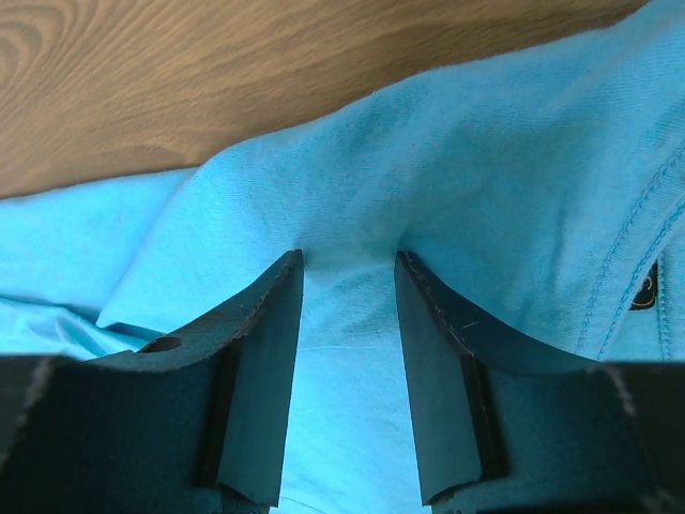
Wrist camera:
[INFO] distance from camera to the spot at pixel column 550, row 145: 5 in.
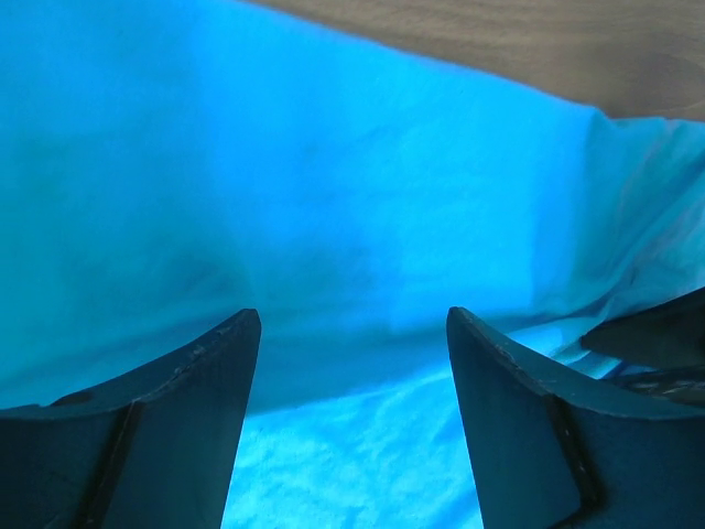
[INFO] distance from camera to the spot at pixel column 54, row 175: 5 in.
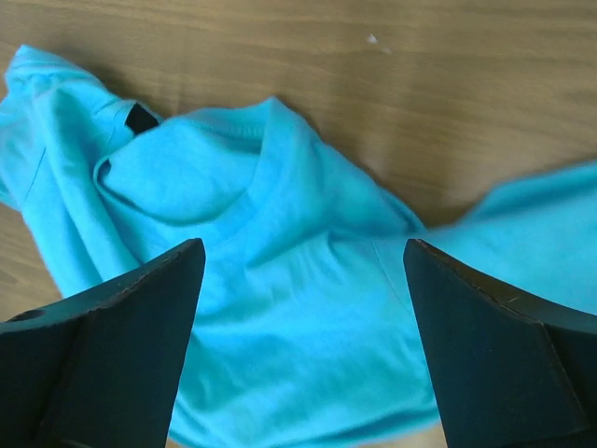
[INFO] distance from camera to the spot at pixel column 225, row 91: 11 in.
